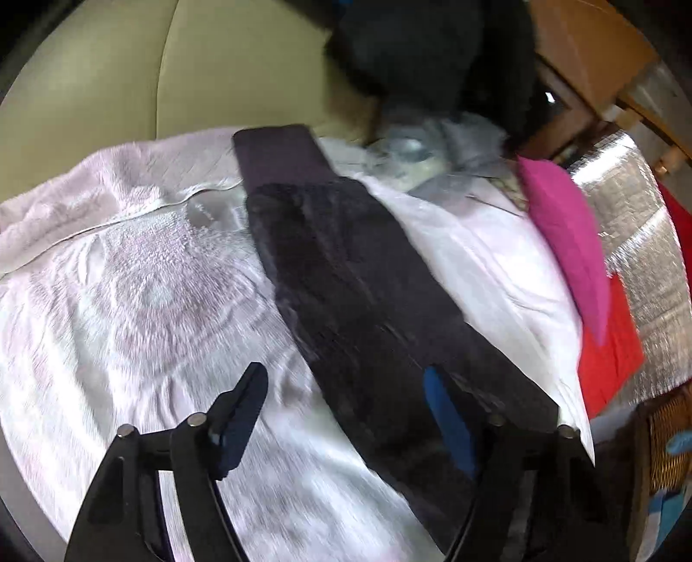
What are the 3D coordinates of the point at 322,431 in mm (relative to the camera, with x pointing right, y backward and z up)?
(-13, -142, -79)

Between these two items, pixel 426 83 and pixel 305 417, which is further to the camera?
pixel 426 83

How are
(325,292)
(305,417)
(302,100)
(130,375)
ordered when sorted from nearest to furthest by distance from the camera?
(130,375)
(305,417)
(325,292)
(302,100)

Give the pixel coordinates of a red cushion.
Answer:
(613,346)

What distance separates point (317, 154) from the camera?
0.708ft

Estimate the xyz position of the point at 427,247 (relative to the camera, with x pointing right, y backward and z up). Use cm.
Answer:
(9.6, -29.7, 5.9)

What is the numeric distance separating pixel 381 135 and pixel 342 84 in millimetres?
108

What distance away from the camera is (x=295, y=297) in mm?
162

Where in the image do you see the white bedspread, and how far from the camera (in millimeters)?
(129, 302), 114 millimeters

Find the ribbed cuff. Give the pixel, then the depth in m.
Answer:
(281,151), 0.200 m

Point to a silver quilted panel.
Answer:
(639, 207)

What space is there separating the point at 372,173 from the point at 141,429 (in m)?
0.332

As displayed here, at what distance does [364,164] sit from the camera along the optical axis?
0.983 ft

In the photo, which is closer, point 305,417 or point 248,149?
point 305,417

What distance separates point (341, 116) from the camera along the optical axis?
0.251m

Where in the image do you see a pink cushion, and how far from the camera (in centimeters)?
[567,241], 36.0 centimeters

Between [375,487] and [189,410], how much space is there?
121 mm

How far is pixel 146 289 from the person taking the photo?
0.400 feet

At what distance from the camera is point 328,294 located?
172 mm

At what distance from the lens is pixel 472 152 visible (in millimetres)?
285

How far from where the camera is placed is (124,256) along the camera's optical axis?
0.389 feet

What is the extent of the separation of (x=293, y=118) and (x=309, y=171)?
0.077 m
